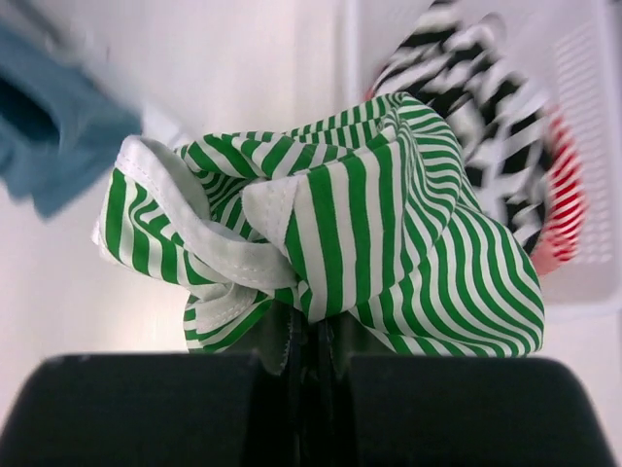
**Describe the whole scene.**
A dark gripper holds a bunched-up green and white striped cloth above a pale surface. Behind it on the right, a white container holds a black and white patterned item and a red and white striped one. A blurry blue-grey item is at the upper left.

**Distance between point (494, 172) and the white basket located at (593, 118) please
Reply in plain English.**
From point (494, 172) to the white basket located at (593, 118) it is 6.8 in.

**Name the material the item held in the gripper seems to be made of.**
Woven fabric

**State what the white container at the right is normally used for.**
Holding or storing items

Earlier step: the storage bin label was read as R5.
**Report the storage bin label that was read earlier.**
The storage bin label was read as R5.

